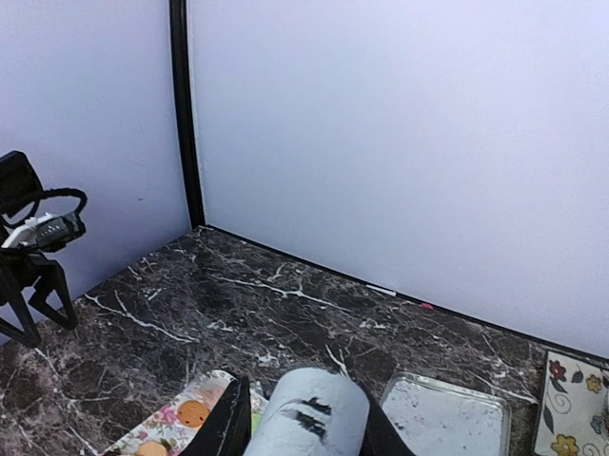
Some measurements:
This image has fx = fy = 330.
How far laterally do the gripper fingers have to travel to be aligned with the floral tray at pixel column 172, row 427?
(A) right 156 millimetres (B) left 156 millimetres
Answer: (B)
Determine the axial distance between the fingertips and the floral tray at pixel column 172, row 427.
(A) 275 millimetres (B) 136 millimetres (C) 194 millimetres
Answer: (B)
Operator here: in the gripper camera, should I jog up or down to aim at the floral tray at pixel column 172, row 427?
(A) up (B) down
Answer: (B)
